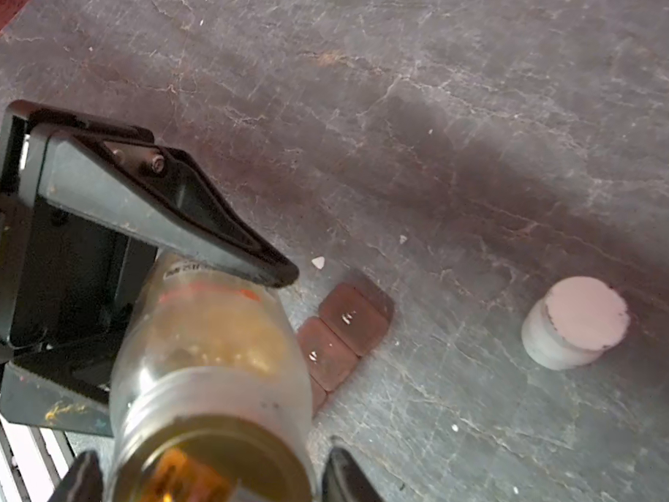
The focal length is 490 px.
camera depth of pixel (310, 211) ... 38.6 cm
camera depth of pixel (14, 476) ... 36.1 cm
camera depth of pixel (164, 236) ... 13.7 cm
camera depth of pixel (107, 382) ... 16.7 cm
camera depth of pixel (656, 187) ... 35.3 cm
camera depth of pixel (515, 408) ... 33.0 cm
